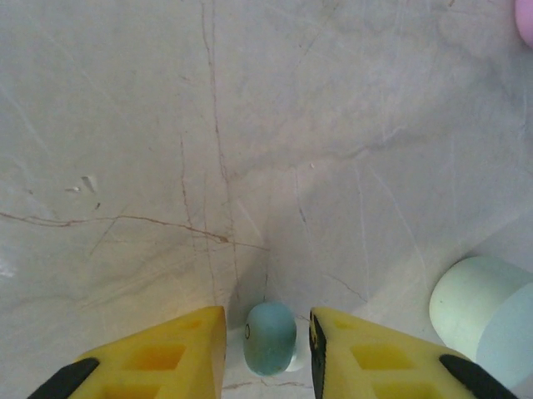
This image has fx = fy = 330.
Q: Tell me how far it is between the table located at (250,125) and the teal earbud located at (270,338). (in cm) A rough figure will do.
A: ~6 cm
